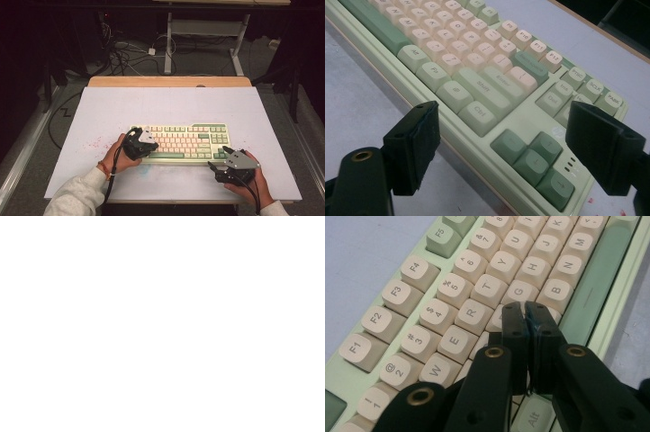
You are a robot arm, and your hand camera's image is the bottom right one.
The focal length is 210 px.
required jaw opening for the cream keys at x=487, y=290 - 16 millimetres.
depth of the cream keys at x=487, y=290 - 126 millimetres.
